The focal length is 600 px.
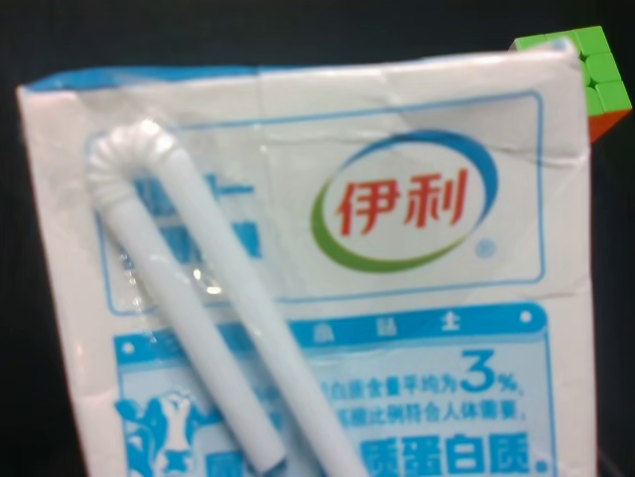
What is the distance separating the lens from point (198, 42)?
1.370 feet

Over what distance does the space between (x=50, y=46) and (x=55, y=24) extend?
1.6cm

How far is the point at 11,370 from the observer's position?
363 mm

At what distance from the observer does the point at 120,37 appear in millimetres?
411

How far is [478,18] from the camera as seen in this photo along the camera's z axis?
1.510 ft

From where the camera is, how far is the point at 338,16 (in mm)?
438

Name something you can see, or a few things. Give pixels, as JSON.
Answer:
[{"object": "white plastic straw", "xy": [192, 328]}]

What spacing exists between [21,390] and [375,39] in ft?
1.078

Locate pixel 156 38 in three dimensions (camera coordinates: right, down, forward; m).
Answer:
(-0.111, -0.136, 0.414)

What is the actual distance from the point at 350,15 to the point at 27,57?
0.729 ft

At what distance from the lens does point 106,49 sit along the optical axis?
41.0cm

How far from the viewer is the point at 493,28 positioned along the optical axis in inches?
18.13

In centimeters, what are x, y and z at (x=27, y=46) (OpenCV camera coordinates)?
(-19.3, -12.8, 40.4)

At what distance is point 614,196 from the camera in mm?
451
